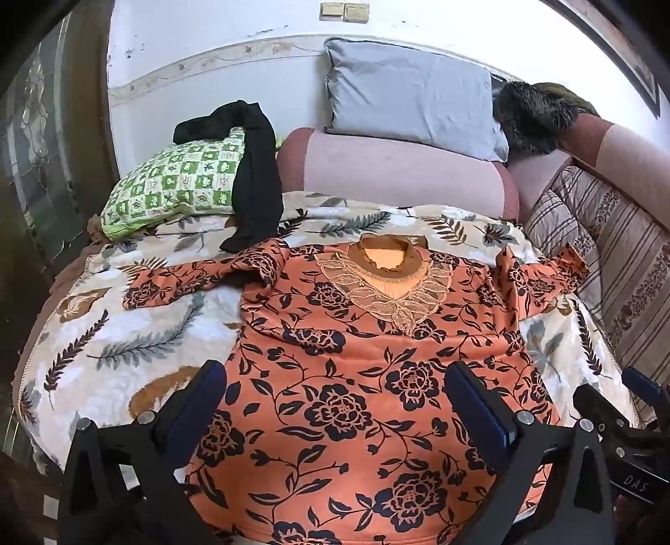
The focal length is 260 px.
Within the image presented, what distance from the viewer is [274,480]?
205 millimetres

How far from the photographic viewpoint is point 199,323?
34.4 cm

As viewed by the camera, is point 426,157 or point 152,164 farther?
point 426,157

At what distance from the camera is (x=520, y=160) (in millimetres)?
703

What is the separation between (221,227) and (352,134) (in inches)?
19.21

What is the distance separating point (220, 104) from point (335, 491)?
113.6 centimetres

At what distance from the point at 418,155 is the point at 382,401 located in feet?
2.246

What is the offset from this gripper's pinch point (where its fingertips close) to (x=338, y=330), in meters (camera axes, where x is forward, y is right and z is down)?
(0.232, 0.006, 0.025)

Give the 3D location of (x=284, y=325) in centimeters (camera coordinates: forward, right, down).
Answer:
(36.0, -7.1, 5.3)

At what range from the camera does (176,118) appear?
74.0 centimetres

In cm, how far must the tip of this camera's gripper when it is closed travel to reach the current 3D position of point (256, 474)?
19.3

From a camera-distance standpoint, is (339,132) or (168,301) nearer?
(168,301)

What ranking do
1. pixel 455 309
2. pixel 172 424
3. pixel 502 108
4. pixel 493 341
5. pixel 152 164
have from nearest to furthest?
1. pixel 172 424
2. pixel 493 341
3. pixel 455 309
4. pixel 152 164
5. pixel 502 108

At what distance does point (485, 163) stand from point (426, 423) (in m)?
0.823

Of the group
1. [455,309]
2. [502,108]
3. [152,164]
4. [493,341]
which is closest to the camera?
[493,341]

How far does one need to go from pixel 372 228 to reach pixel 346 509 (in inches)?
22.23

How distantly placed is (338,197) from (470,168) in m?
0.436

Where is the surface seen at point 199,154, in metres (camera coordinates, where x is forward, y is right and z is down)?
(0.518, -0.339, -0.337)

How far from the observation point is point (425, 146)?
68.8 centimetres

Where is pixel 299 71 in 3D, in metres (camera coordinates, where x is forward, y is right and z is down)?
(0.663, -0.122, -0.765)

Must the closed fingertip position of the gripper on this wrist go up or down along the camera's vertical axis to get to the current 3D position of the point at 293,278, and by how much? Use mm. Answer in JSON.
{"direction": "up", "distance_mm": 53}

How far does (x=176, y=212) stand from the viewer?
21.54 inches

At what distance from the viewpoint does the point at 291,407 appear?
272mm

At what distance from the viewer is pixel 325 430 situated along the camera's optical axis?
0.827 ft

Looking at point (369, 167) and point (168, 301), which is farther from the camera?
point (369, 167)

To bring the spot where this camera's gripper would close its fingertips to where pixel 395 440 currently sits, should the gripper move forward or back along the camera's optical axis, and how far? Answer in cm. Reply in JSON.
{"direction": "forward", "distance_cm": 11.4}

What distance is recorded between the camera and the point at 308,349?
1.117 feet
